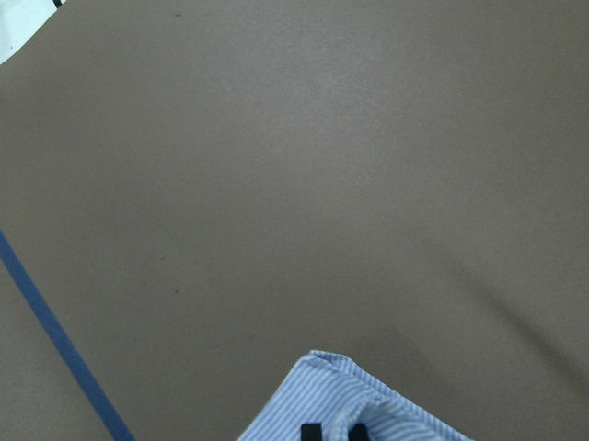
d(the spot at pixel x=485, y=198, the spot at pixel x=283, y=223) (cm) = 10.4
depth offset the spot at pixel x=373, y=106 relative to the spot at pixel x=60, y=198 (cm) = -3.7
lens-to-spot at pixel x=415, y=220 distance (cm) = 21.7
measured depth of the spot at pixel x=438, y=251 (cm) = 21.2
